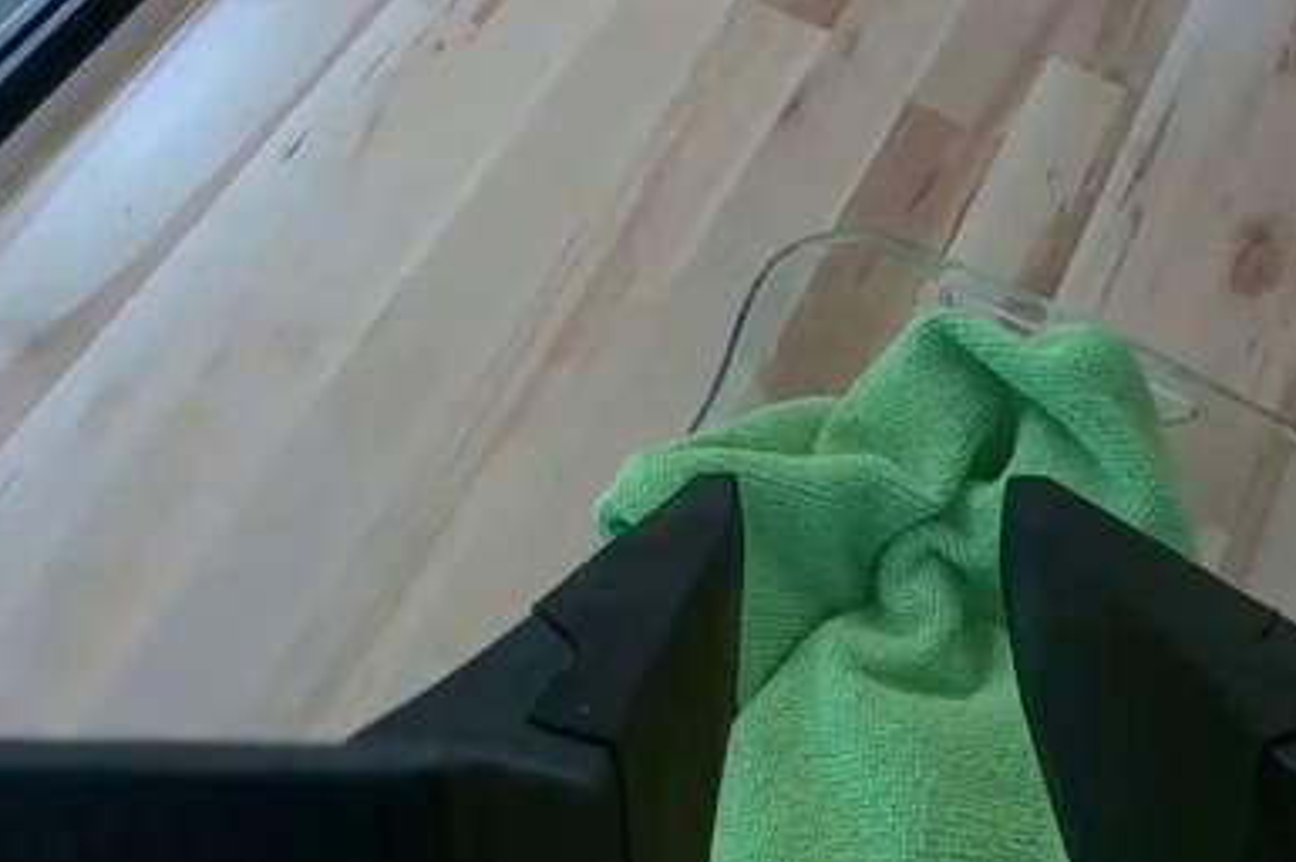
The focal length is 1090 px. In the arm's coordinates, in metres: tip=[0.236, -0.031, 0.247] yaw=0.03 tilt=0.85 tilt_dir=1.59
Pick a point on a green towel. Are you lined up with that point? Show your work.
Green towel: at (887, 819)
Spot straight below the gripper: (820, 754)
Gap right in the image ≈ 0.014 m
Gap up in the image ≈ -0.013 m
Image right, in the arm's axes = (cos(yaw), sin(yaw)) = (cos(0.03), sin(0.03)) = (1.000, 0.030)
Image up, in the arm's axes = (-sin(yaw), cos(yaw)) = (-0.030, 1.000)
Move = gap right × image right + gap up × image up = 0.014 × (1.000, 0.030) + (-0.013) × (-0.030, 1.000) = (0.014, -0.013) m
Goal = tip + move = (0.236, -0.031) + (0.014, -0.013) = (0.250, -0.044) m
Length of the move = √(0.014² + (-0.013)²) = 0.019 m
Lined up (within 0.02 m)? 0.019 < 0.02, so yes
